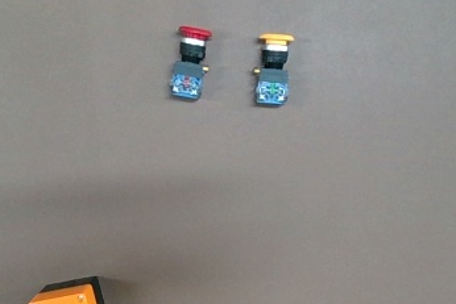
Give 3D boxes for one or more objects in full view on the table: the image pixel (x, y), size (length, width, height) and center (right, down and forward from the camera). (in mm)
- small toy figure: [189, 73], [78, 36, 32], [-42, -98, 596] mm

